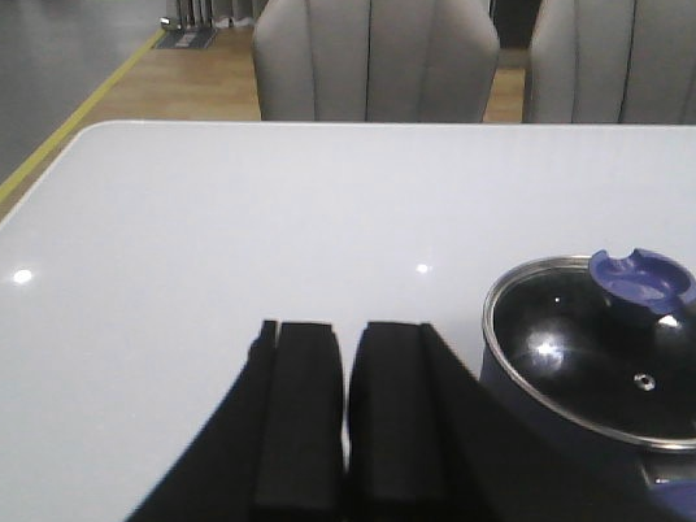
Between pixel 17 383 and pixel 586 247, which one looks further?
pixel 586 247

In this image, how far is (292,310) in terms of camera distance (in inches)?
21.99

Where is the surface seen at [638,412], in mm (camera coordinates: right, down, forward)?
(157, 81, 351)

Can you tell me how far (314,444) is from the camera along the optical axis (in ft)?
0.272

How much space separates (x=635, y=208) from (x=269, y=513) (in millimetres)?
720

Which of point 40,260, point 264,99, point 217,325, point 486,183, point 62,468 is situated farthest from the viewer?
point 264,99

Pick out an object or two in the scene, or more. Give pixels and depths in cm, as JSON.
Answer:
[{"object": "lid", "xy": [625, 356], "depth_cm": 37.6}]

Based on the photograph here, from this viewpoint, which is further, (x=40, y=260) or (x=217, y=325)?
(x=40, y=260)

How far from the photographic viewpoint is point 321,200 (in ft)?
2.337

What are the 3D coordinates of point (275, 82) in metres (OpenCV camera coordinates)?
(-0.143, -0.355, 1.247)

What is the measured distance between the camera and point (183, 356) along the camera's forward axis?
514 mm

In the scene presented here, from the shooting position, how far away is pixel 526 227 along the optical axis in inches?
26.48

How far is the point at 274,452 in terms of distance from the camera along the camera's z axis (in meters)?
0.081

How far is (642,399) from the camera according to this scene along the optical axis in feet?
1.170

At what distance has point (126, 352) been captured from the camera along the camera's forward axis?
0.517 metres

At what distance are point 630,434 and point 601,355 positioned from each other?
5.1cm

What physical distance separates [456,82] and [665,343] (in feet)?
3.176

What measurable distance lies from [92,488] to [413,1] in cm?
111.9
